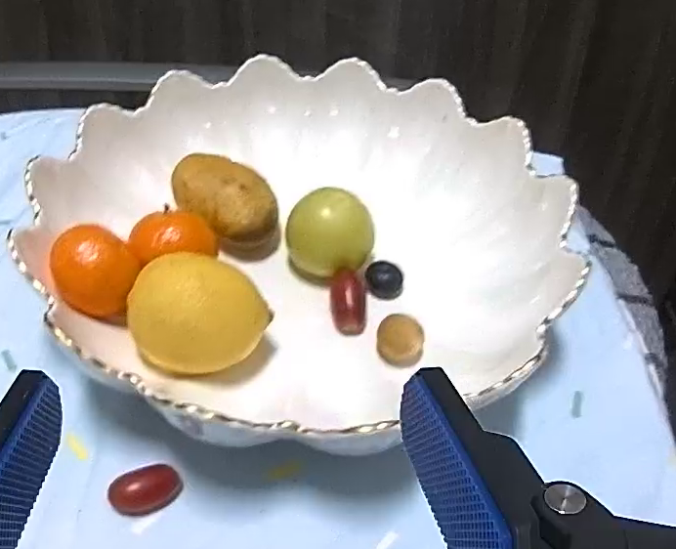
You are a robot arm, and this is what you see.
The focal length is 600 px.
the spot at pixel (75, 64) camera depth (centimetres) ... 63.8
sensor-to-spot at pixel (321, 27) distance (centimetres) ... 60.4
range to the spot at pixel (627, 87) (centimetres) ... 62.5
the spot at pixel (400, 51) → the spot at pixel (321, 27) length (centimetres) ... 8.8
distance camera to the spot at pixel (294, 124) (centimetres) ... 39.0
